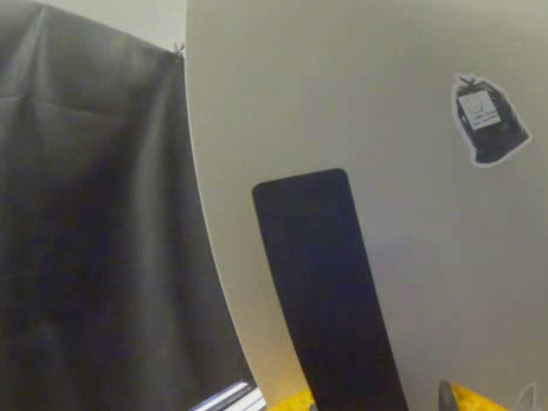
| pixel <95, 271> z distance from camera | 1.0 metres |
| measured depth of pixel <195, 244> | 1.3 metres |
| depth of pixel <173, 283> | 1.2 metres |
